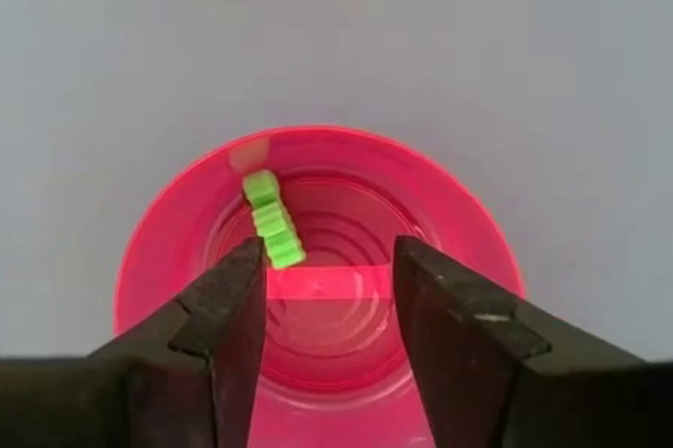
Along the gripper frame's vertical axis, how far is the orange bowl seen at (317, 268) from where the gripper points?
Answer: Move the gripper 3.9 centimeters down.
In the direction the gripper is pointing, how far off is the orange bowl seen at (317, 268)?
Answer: Looks like 6.0 centimeters.
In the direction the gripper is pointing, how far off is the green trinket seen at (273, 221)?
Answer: Looks like 5.1 centimeters.
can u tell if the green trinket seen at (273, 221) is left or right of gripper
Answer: That's left.
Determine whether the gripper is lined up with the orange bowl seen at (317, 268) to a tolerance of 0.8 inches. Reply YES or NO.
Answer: NO.
